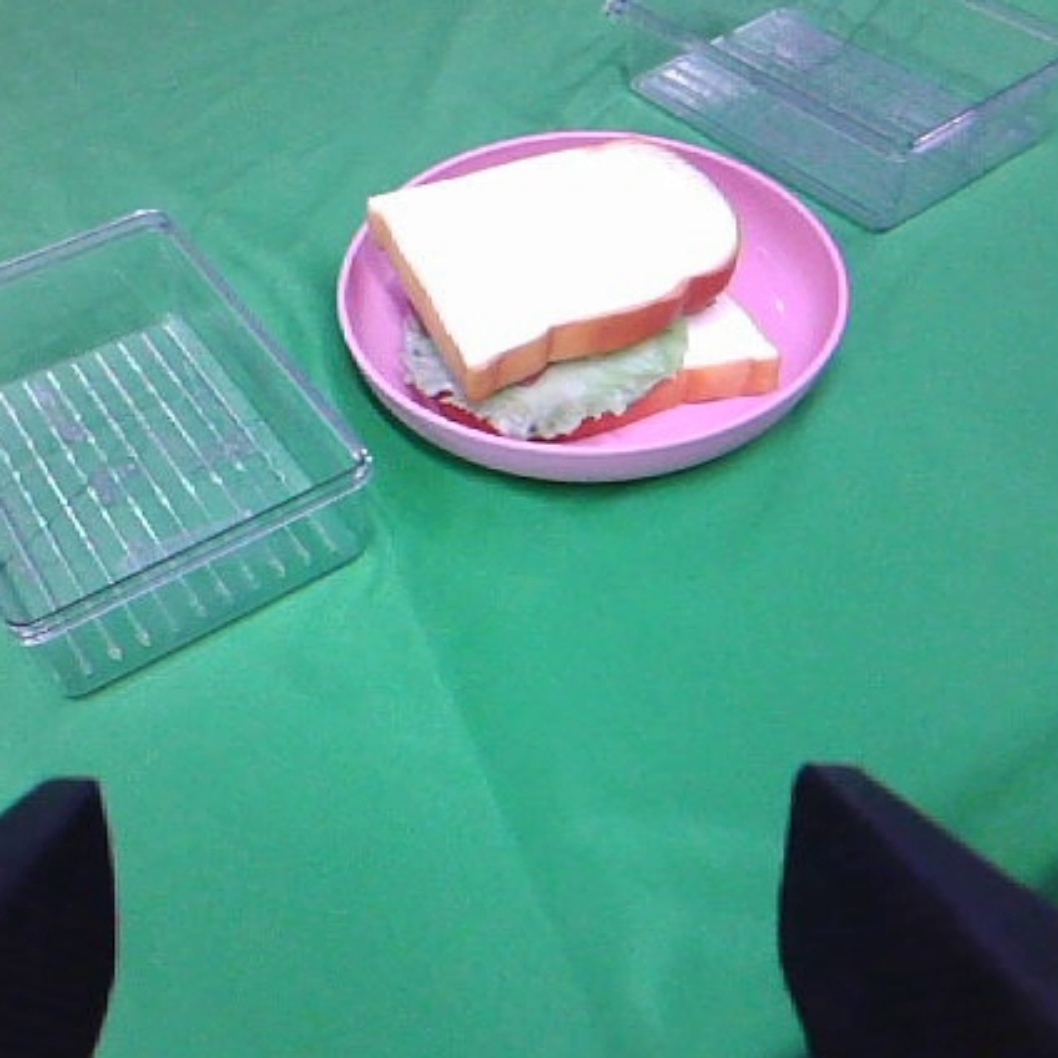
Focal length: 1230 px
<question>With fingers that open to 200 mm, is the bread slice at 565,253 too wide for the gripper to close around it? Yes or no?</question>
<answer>No.</answer>
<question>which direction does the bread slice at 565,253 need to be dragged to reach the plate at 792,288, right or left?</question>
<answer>Right.</answer>
